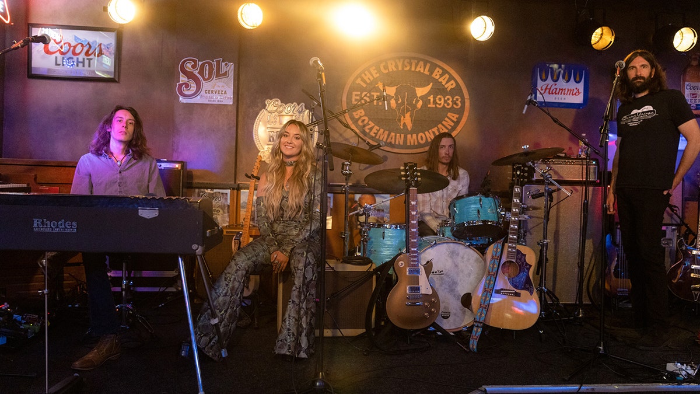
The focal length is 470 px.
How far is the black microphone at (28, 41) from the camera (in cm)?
291.6
